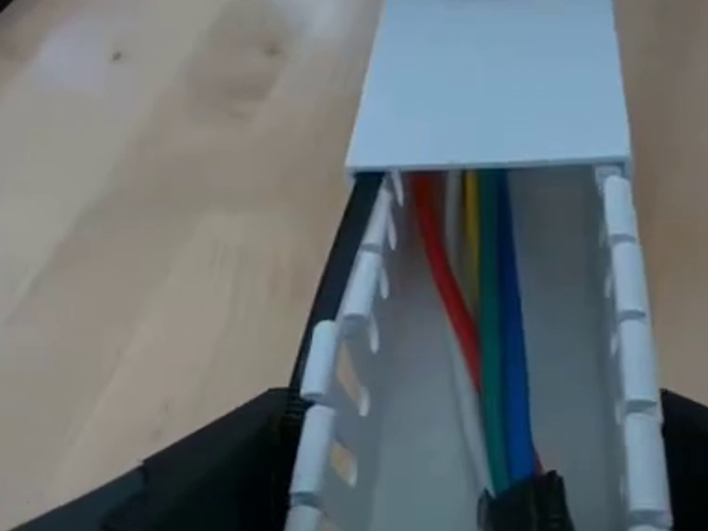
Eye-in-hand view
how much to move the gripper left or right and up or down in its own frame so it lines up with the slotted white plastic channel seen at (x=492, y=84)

right by 0.005 meters and up by 0.057 meters

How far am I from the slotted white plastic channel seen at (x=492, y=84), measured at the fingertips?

around 0.070 meters

